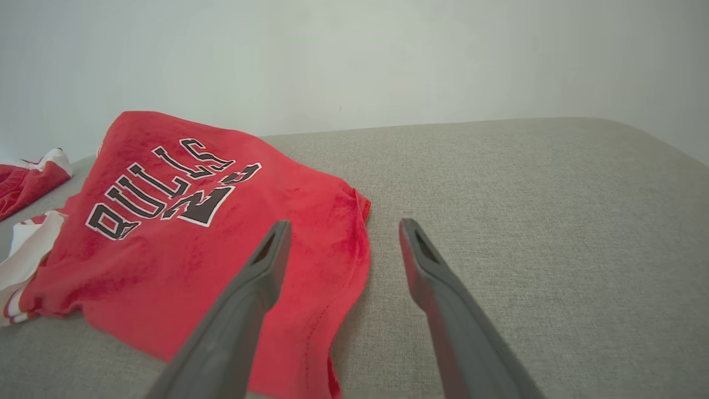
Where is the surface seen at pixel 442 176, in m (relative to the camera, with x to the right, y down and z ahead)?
(0.089, -0.045, 0.278)

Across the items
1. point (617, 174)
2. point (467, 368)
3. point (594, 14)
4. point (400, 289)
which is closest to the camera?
point (467, 368)

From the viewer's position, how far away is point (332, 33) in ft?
1.69

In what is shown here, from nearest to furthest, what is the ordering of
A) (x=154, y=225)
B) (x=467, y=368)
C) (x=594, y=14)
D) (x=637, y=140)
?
(x=467, y=368) → (x=154, y=225) → (x=637, y=140) → (x=594, y=14)

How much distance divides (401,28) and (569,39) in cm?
29.9

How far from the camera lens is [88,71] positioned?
0.62m

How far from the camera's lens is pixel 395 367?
0.501 feet

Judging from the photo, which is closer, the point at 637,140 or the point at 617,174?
the point at 617,174

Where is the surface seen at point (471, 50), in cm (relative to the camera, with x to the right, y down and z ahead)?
(21.5, -31.6, 49.9)

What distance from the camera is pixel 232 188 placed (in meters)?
0.24

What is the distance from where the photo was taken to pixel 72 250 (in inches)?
9.02

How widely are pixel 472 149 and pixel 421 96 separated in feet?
0.94

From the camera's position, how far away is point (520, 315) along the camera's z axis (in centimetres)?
16.4

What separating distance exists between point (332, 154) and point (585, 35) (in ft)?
1.67

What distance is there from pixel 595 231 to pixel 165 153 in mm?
420

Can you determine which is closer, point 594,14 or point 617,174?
point 617,174

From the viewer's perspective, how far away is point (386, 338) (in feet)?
0.54

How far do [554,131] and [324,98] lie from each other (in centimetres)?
42.8

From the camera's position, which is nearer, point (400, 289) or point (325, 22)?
point (400, 289)

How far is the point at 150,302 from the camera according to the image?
0.20 metres

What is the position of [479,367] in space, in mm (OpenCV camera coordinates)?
(28, 33, 59)

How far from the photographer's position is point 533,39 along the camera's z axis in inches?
18.68

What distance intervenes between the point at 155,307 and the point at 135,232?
82mm
